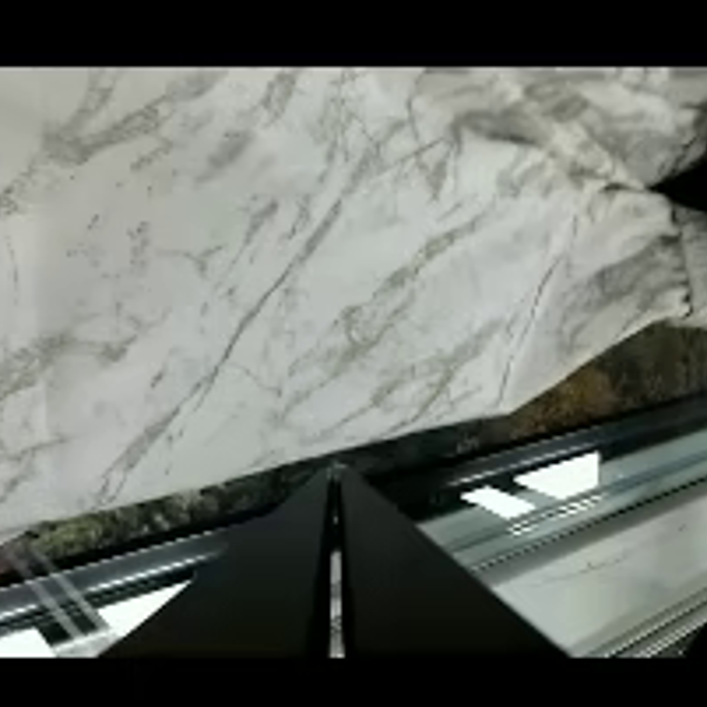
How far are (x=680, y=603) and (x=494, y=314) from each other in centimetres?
29.9

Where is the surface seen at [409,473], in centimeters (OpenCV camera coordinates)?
(2.6, 5.5, 38.8)

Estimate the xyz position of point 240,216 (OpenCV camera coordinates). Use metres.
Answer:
(-0.039, -0.048, 0.293)

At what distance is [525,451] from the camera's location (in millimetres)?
439

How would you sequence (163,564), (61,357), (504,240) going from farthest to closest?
(504,240), (61,357), (163,564)

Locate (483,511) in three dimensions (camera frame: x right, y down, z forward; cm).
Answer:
(6.5, 7.9, 42.4)

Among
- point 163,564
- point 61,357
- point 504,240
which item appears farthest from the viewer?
point 504,240

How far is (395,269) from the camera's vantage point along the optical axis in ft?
1.12

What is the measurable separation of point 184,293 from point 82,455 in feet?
0.21

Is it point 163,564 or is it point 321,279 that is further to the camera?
point 321,279

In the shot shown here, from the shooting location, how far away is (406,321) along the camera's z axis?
351mm

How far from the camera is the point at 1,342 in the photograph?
0.25 meters

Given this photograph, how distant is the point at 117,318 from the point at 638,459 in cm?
34.6

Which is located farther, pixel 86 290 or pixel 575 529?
pixel 575 529

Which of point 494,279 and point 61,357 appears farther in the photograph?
point 494,279

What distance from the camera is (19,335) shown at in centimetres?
25.2

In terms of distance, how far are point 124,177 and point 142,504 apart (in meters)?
0.12

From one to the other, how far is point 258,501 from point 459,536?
13.1 cm

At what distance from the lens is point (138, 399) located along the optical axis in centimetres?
28.0

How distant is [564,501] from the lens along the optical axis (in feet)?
1.53

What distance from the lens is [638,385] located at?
1.612 ft

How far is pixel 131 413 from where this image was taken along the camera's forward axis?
279 millimetres

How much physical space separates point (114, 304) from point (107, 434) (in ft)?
0.14
